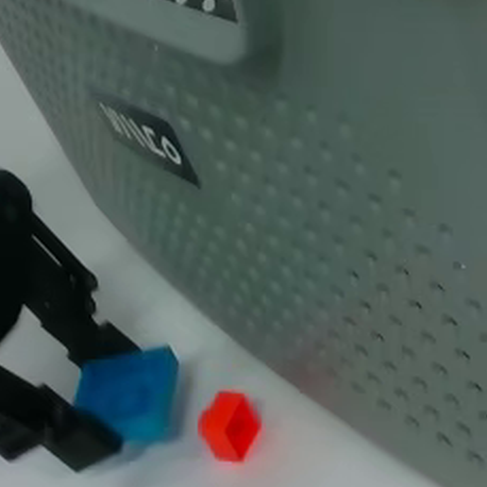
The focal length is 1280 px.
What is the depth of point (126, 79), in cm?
33.4
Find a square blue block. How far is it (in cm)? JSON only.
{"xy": [126, 392], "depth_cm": 40.8}
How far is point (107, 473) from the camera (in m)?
0.412
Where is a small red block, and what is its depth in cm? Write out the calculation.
Position in the image: (230, 424)
Endpoints: (214, 453), (246, 396)
Span in the image = sqrt((246 - 214)^2 + (453 - 396)^2) = 65 px
Actual span: about 2.0 cm
Distance from the camera = focal length * actual span / span in the image = 1280 * 2.0 / 65 = 39.4 cm
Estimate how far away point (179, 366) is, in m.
0.436
